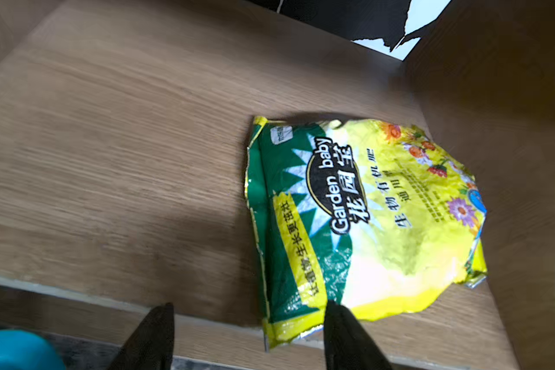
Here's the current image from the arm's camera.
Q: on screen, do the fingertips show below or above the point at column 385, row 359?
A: Above.
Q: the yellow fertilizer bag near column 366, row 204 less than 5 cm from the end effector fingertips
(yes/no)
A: No.
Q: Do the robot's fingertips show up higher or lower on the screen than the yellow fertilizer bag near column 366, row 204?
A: Lower.
